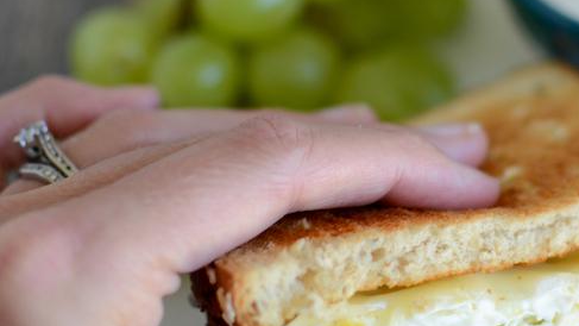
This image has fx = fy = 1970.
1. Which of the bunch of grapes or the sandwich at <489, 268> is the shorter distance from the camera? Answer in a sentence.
Pretty sure it's the sandwich.
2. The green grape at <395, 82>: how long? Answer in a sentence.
It measures roughly 0.027 meters.
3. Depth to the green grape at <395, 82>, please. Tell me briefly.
0.472 meters.
